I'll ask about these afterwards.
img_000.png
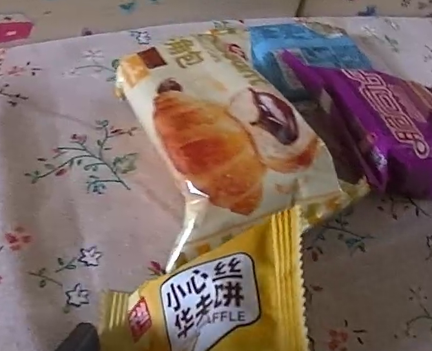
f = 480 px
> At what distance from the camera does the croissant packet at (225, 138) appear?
0.174 m
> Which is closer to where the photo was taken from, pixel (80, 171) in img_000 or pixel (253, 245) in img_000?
pixel (253, 245) in img_000
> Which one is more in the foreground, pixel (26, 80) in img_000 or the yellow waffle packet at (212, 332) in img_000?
the yellow waffle packet at (212, 332) in img_000
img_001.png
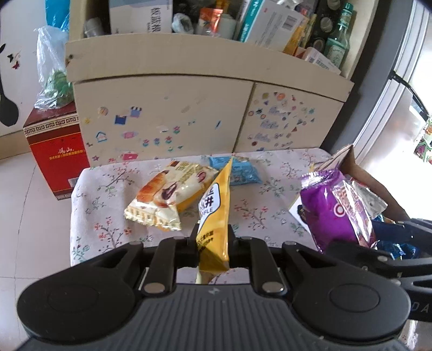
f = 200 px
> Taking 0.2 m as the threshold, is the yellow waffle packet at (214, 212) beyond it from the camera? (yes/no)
no
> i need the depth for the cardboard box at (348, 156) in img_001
0.358 m
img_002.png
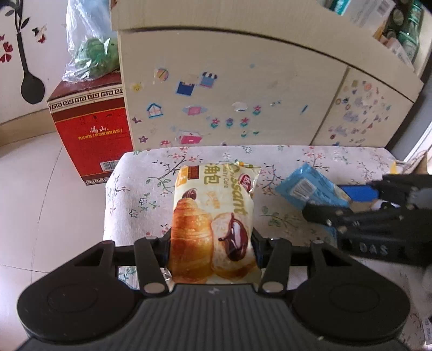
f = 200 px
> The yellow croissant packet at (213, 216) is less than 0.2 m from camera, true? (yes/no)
yes
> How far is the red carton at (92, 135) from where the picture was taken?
0.401 m
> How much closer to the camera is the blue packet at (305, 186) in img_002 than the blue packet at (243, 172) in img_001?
0.146 m
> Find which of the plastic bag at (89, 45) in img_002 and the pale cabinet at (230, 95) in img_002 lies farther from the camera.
the plastic bag
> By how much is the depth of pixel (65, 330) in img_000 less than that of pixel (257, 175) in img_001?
0.194 m
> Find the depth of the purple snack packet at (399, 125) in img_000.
0.210 m
